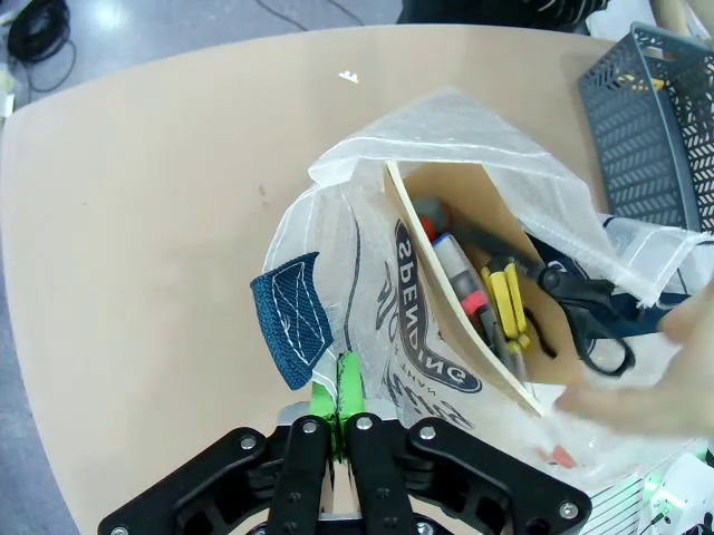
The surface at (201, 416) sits 0.36 m from the camera.
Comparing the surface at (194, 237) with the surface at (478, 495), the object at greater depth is the surface at (194, 237).
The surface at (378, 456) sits 0.09 m from the camera.
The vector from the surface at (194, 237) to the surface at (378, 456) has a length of 0.32 m.
